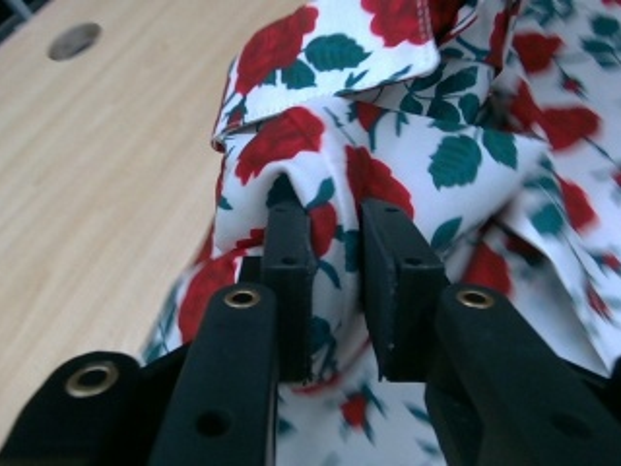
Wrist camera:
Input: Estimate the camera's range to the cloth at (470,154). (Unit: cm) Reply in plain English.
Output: From the viewpoint of this photo, the cloth at (470,154) is 11.4 centimeters away.
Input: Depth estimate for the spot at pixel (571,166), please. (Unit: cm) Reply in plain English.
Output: The estimated depth of the spot at pixel (571,166) from the camera is 19.1 centimeters.
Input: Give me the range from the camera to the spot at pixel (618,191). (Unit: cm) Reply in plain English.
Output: The depth of the spot at pixel (618,191) is 18.0 centimeters.
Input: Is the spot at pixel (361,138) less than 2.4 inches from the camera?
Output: Nope.
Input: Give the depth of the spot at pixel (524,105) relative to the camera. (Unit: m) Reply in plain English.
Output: The depth of the spot at pixel (524,105) is 0.206 meters.
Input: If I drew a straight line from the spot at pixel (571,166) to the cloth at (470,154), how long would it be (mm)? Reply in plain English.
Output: The distance of the spot at pixel (571,166) from the cloth at (470,154) is about 107 millimeters.
